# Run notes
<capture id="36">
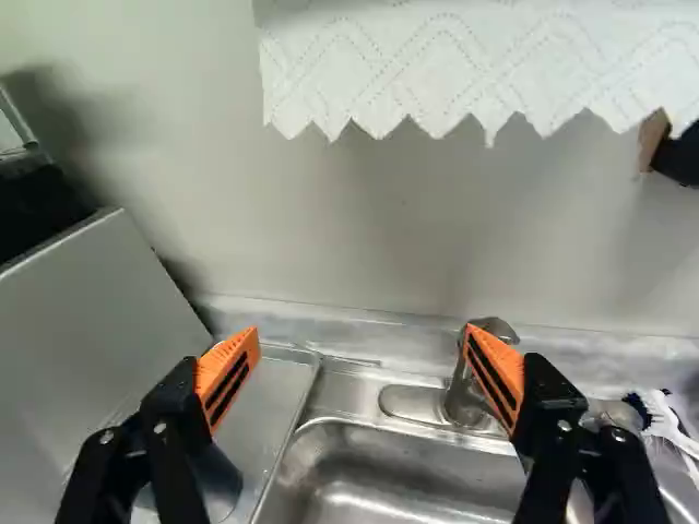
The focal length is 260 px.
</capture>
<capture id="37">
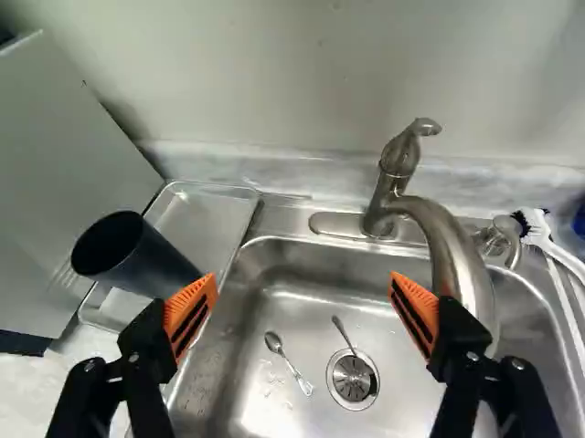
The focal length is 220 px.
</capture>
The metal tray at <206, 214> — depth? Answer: roughly 0.481m
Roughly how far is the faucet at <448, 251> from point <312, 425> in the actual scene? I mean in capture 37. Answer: roughly 0.481m
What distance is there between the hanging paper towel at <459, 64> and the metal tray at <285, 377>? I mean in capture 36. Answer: roughly 0.501m
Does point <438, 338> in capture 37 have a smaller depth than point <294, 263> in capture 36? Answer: yes
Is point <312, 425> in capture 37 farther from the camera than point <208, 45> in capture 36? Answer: yes
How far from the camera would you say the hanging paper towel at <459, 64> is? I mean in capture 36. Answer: roughly 0.102m
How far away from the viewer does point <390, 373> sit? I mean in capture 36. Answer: roughly 0.472m
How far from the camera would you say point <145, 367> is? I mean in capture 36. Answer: roughly 0.402m
